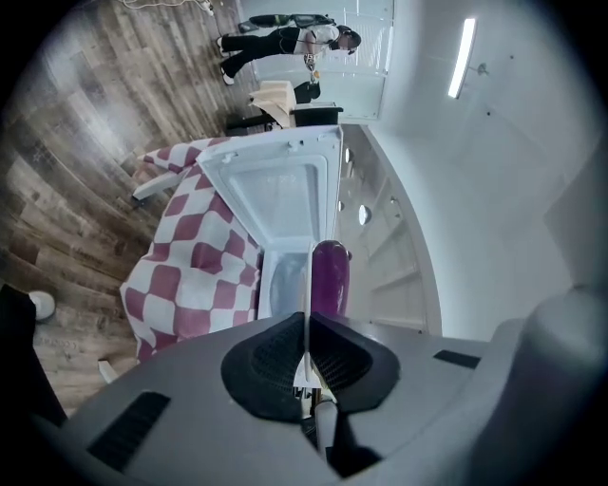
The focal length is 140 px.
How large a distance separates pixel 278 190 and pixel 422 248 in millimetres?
1750

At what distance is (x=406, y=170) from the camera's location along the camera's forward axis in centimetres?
182.3

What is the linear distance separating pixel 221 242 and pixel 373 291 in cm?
577.4

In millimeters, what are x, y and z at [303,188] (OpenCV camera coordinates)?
(-2, -102, 261)

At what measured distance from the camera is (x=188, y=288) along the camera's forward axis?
8.02 inches

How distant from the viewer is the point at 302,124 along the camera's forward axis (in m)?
1.121

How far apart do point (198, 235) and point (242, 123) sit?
5.881 feet

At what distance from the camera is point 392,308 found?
3711 millimetres

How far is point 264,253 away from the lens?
52.9 cm

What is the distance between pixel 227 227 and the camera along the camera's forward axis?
0.312 meters

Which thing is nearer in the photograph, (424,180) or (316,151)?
(316,151)

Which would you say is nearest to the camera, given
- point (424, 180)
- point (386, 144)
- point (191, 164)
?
point (191, 164)

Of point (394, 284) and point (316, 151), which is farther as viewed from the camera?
point (394, 284)

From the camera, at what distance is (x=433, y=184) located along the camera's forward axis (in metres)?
1.672

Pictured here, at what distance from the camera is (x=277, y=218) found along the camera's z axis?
0.350 meters

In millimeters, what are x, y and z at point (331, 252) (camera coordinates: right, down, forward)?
(26, 11, 140)

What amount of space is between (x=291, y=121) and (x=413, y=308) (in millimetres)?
4255

